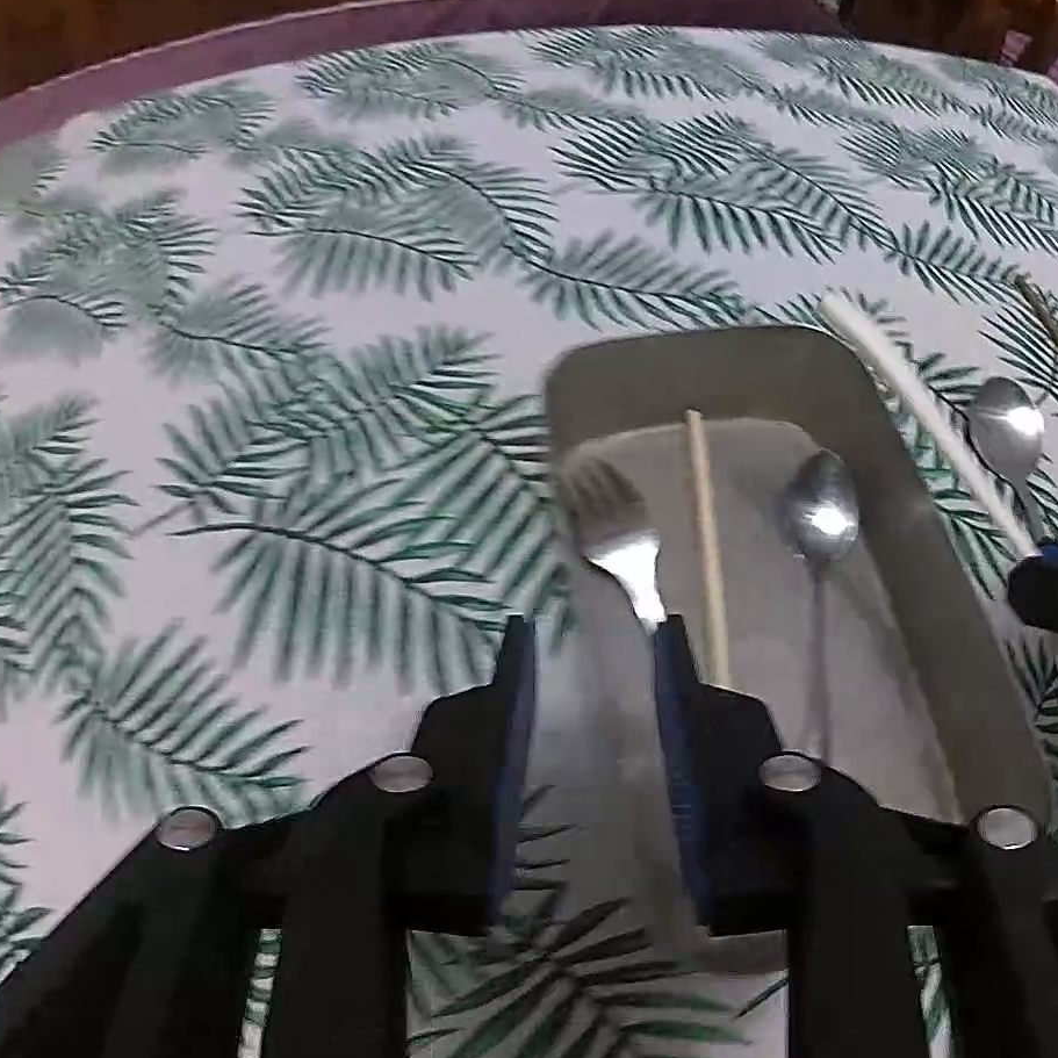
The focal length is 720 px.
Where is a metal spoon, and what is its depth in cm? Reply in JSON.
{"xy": [820, 495], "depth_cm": 25.9}
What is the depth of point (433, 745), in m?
0.09
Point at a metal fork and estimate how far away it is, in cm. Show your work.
Location: (613, 532)
Edges: (586, 558), (656, 532)
Span in the image = √((656 - 586)² + (558 - 532)²) = 75 px
Actual span ≈ 2.7 cm
Distance from the camera = focal length · actual span / span in the image = 720 · 2.7 / 75 = 25.9 cm
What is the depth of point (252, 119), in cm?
48.8
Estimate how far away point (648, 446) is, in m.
0.29
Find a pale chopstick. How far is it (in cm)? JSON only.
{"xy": [698, 438], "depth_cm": 28.8}
